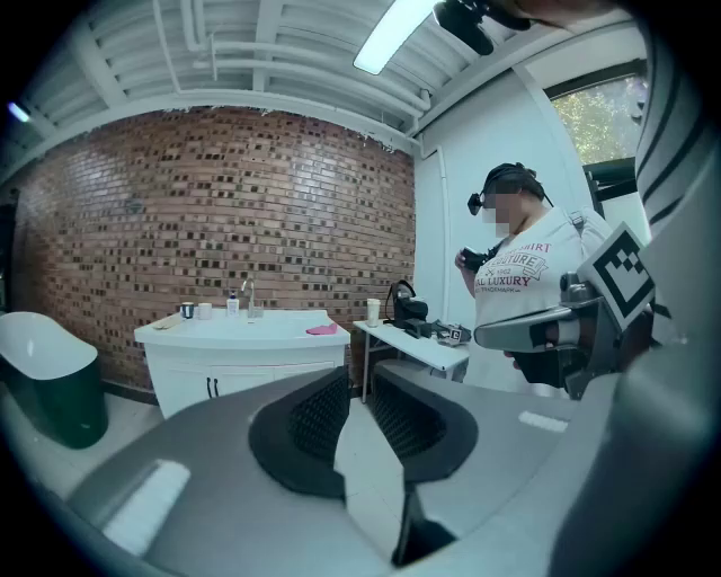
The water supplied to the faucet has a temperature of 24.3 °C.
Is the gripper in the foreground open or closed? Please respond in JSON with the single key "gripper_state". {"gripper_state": "open"}
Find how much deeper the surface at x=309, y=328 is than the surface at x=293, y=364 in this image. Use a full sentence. In this image, the surface at x=309, y=328 is behind the surface at x=293, y=364 by roughly 16.4 centimeters.
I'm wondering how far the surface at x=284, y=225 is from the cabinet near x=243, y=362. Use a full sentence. The surface at x=284, y=225 lies at a distance from the cabinet near x=243, y=362 of about 88.9 centimeters.
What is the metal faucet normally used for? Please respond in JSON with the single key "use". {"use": "dispensing water"}
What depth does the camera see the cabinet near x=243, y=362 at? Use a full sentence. Seen from the camera, the cabinet near x=243, y=362 lies at a depth of 62.6 centimeters.
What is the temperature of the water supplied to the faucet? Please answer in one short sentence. The water supplied to the faucet has a temperature of 24.3 °C.
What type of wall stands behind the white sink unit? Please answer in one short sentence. A brick wall stands behind the white sink unit.
